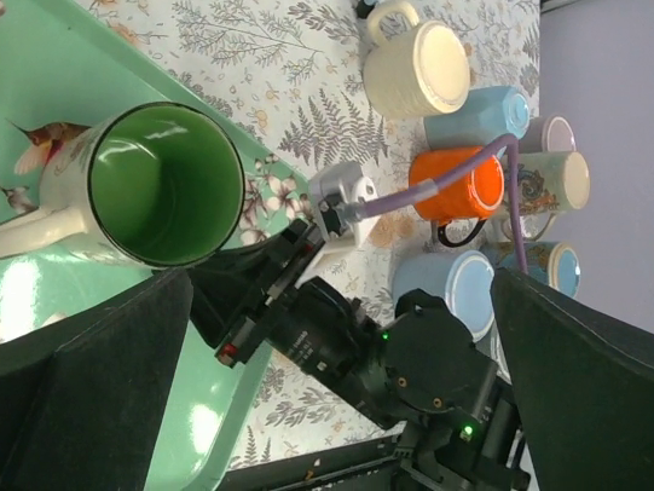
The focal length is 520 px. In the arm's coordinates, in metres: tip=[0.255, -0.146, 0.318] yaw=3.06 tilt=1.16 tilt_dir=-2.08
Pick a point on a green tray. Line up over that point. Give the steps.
Green tray: at (45, 68)
Spot straight below the gripper: (56, 265)
Gap right in the image ≈ -0.016 m
Gap up in the image ≈ 0.140 m
Image right, in the arm's axes = (cos(yaw), sin(yaw)) = (cos(3.06), sin(3.06)) = (-0.997, 0.082)
Image up, in the arm's axes = (-sin(yaw), cos(yaw)) = (-0.082, -0.997)
Move = gap right × image right + gap up × image up = -0.016 × (-0.997, 0.082) + 0.140 × (-0.082, -0.997) = (0.004, -0.141) m
New position = tip + move = (0.255, -0.146) + (0.004, -0.141) = (0.259, -0.287) m
Distance to move = √(0.004² + (-0.141)²) = 0.141 m
Lined up already (within 0.02 m)? 0.141 ≥ 0.02, so no
